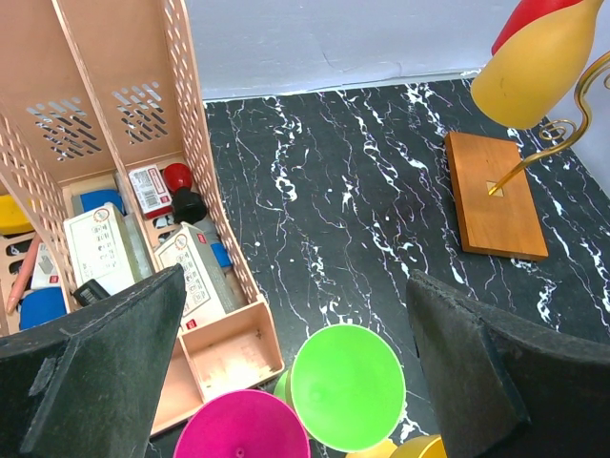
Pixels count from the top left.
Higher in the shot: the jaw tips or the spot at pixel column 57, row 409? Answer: the jaw tips
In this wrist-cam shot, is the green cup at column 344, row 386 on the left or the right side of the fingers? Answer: right
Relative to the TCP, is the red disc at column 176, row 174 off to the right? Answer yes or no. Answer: no
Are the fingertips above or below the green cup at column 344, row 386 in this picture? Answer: above
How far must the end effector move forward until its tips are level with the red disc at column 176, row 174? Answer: approx. 275 mm
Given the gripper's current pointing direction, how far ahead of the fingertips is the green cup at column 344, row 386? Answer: approx. 22 mm
